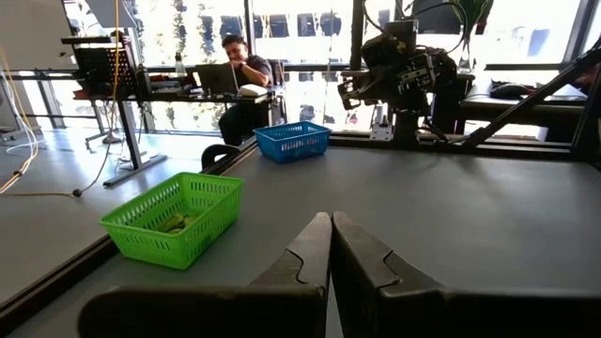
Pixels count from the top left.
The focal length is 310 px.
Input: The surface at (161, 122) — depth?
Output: around 3.9 metres
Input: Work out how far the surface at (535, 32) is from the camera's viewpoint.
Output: around 2.5 metres
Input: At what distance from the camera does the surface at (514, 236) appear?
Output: around 0.4 metres
